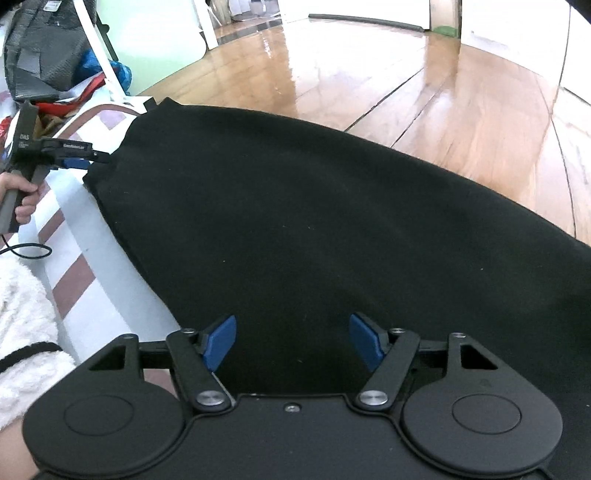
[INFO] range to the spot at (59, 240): 0.314 metres.
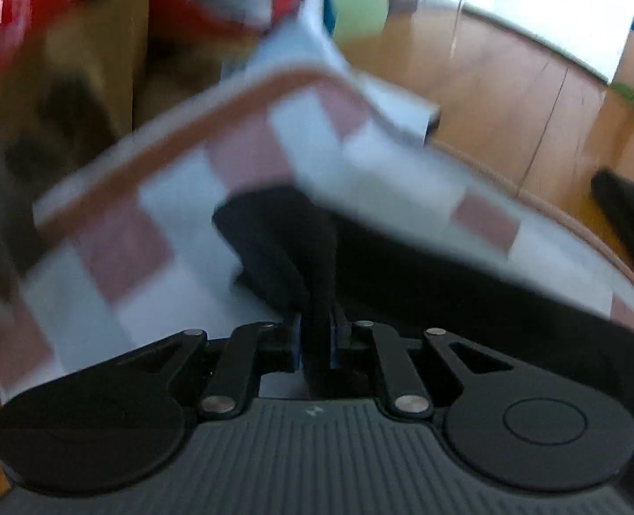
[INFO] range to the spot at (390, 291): 0.230 metres.
